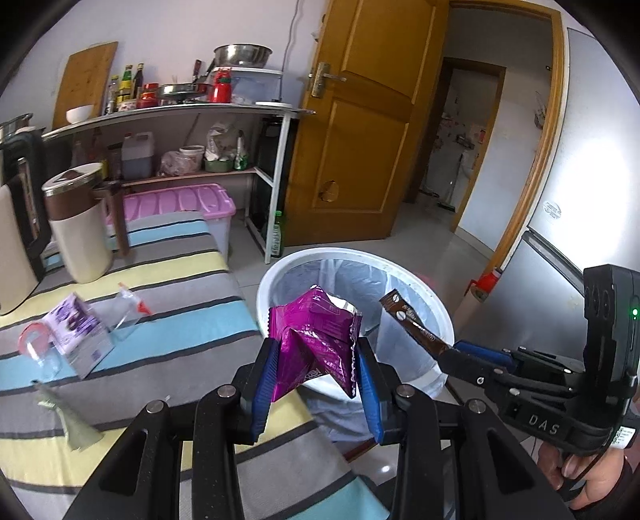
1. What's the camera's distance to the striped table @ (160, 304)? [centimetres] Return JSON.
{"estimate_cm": 22}
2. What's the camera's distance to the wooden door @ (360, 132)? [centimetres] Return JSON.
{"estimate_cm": 108}
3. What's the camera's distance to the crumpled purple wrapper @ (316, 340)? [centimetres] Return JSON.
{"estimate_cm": 11}
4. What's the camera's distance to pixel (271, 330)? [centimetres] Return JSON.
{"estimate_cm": 12}
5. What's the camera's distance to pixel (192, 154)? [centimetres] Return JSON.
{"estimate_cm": 91}
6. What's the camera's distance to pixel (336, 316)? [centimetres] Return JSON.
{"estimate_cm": 12}
